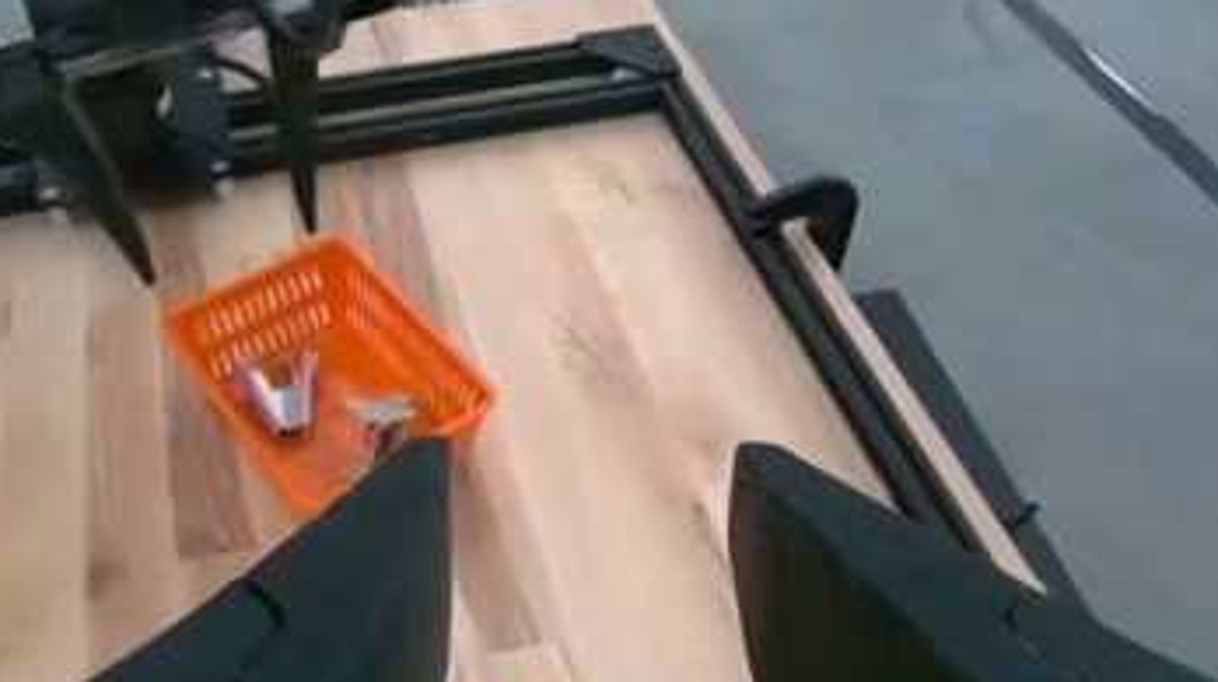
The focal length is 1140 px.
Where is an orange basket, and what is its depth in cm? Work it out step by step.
Location: (320, 302)
Endpoints: (241, 436), (412, 308)
Apparent size = sqrt((412 - 241)**2 + (436 - 308)**2) = 214 px
Actual size ~ 11.6 cm
Distance = focal length * actual size / apparent size = 1140 * 11.6 / 214 = 61.8 cm
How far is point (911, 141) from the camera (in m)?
2.18
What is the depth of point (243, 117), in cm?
79.1
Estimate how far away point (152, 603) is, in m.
0.54
